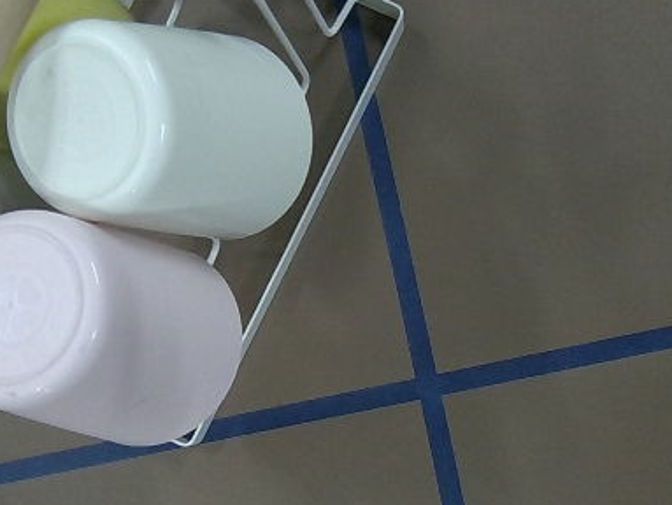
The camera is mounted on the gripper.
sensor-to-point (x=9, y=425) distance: 390 mm
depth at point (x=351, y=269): 385 mm
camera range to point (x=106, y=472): 381 mm
